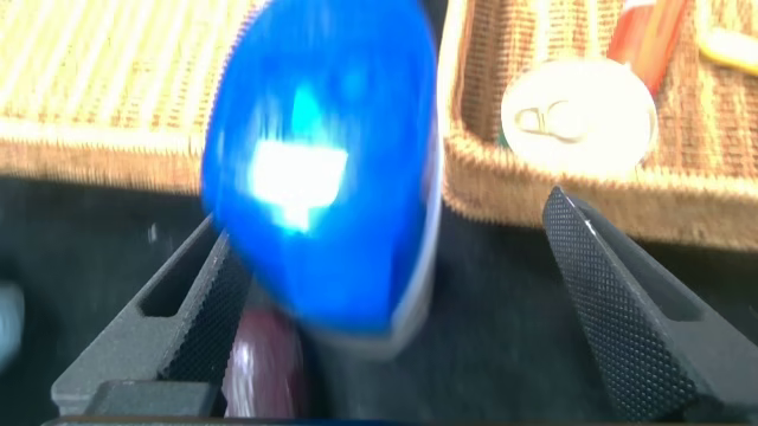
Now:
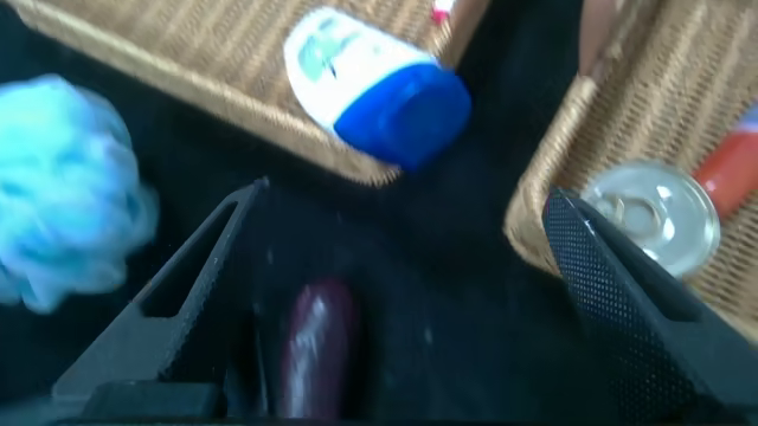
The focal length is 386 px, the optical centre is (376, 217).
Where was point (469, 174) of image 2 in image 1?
hidden
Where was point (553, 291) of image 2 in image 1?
[513, 240]
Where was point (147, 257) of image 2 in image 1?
[23, 378]
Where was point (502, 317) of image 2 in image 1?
[468, 291]
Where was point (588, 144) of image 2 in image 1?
[489, 75]
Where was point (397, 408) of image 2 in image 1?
out of view
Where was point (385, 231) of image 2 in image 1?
hidden
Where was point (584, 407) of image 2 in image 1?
[597, 360]
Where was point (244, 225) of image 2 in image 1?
on the gripper
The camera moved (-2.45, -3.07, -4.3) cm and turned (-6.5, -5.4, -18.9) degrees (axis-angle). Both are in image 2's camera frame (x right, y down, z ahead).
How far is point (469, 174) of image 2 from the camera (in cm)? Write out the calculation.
Match in image 1: hidden, so can't triangulate
Depth by eye ≈ 26.4 cm
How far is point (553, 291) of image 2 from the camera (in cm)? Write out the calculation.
Match in image 1: (513, 240)
Lens distortion: small
Corrected for the turn = (513, 240) rotated by (6.5, 5.4, 18.9) degrees = (545, 248)
Parallax in y = 248 - 291 = -43 px
Pixels from centre = 248 - 217 = 31 px
Depth = (focal length × move down - pixels from centre × move ahead) / parallax = (386 × (-3.07) - 31 × (-4.3)) / (-43) = (-1185.02 - (-133.3)) / (-43) = -1051.72 / (-43) = 24.5 cm
